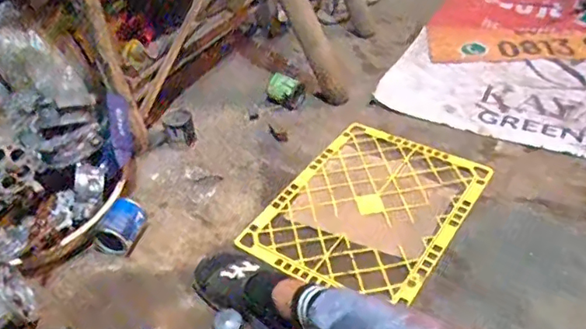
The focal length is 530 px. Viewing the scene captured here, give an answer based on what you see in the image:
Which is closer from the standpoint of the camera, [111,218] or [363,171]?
[111,218]

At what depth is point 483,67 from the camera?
1.333 m

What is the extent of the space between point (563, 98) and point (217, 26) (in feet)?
2.709

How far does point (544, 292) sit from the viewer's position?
2.875ft

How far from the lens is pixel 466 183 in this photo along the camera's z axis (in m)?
1.030

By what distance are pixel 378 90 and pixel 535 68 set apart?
0.400 meters

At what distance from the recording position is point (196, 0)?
1264 mm

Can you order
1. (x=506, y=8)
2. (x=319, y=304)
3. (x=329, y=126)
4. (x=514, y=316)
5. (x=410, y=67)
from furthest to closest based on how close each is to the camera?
(x=506, y=8) > (x=410, y=67) > (x=329, y=126) > (x=514, y=316) > (x=319, y=304)

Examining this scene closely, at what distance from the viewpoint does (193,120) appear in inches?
47.82

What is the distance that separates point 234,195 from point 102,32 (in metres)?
0.408

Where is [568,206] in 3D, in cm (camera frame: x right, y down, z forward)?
(52.2, 7.9, 100.9)

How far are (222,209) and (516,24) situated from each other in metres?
1.142

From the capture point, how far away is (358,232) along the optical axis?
95.1cm

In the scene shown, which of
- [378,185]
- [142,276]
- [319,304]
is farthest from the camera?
[378,185]

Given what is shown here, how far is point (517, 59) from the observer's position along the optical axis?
1.347 meters

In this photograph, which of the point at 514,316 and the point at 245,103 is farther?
the point at 245,103

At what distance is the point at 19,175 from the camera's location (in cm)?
97.0

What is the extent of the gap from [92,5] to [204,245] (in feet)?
1.636

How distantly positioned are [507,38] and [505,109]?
1.029ft

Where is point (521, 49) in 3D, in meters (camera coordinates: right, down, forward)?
(0.597, -0.302, 1.395)

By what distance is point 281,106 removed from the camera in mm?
1241

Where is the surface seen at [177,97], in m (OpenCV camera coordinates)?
(-0.267, -0.156, 1.232)
